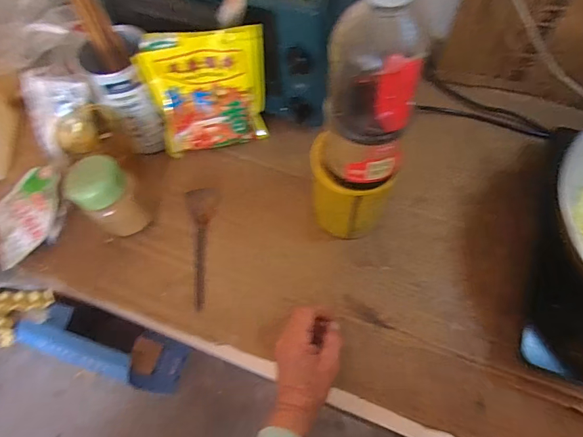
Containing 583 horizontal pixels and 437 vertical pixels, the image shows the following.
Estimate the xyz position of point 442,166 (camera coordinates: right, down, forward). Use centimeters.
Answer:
(24.1, -8.3, 61.4)

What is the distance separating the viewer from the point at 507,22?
0.565 meters

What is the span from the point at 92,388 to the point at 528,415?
1198 mm

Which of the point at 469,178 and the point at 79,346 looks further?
the point at 79,346

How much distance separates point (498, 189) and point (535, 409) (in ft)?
0.991

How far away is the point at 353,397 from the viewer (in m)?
0.464

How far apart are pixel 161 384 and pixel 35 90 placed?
32.24 inches

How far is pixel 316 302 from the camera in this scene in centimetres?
50.8

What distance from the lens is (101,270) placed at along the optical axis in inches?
20.87

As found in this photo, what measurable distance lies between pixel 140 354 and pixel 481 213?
0.790 m

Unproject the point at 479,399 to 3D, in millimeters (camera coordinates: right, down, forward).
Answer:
(220, 212, 452)

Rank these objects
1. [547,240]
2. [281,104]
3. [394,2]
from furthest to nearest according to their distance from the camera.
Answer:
[281,104] → [547,240] → [394,2]

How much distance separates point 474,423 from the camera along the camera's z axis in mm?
442

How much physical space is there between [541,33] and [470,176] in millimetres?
228

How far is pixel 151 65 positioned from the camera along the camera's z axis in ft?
1.626

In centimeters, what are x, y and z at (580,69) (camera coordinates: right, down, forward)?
(44.8, -23.1, 59.8)

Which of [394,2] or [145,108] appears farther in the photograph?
[145,108]

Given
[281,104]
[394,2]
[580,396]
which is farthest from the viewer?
[281,104]

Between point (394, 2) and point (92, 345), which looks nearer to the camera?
point (394, 2)

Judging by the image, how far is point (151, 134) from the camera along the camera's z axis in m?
0.588

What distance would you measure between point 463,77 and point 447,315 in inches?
16.34

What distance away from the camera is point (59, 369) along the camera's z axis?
3.843 ft

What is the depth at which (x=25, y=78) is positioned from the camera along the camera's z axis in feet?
1.772
